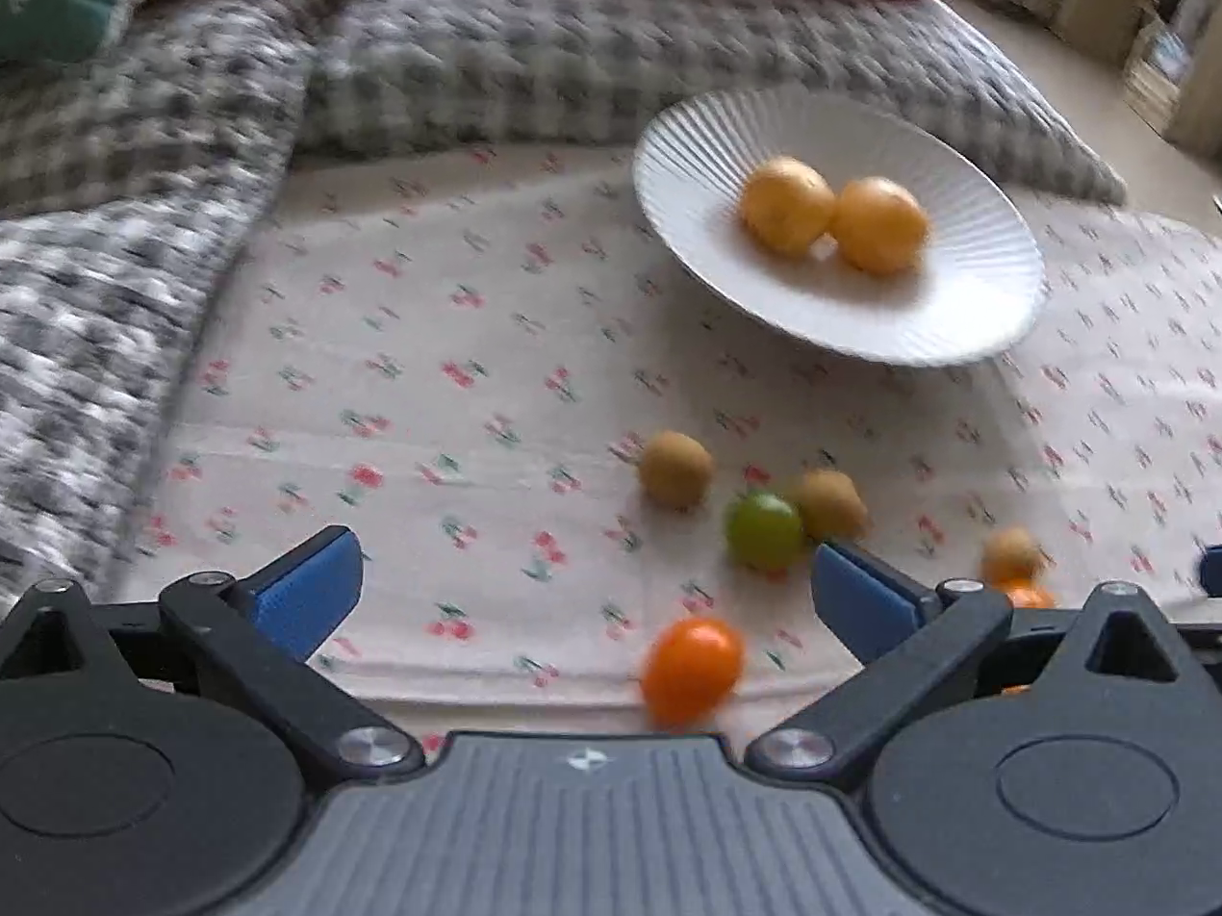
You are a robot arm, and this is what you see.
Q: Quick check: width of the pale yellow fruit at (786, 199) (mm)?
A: 45 mm.
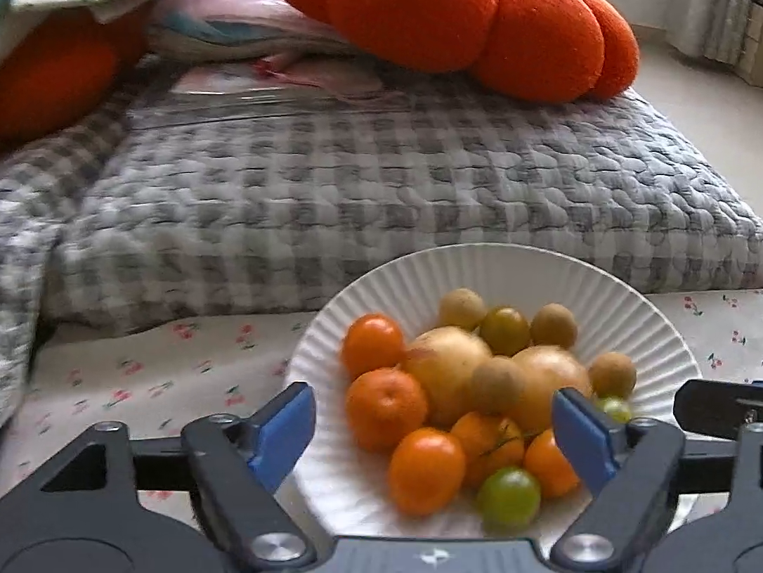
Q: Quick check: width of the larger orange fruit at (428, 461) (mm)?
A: 32 mm.
